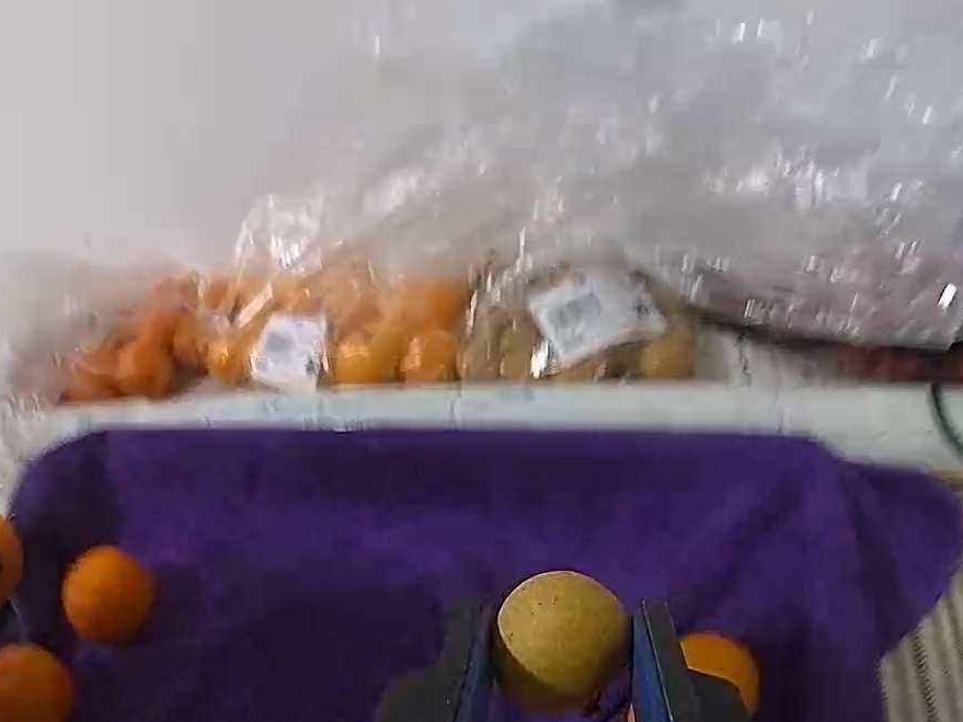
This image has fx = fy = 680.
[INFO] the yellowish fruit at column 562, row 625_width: 2.2 cm.
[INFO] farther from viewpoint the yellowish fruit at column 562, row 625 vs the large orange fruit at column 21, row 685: The large orange fruit.
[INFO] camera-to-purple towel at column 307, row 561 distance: 24.6 cm.
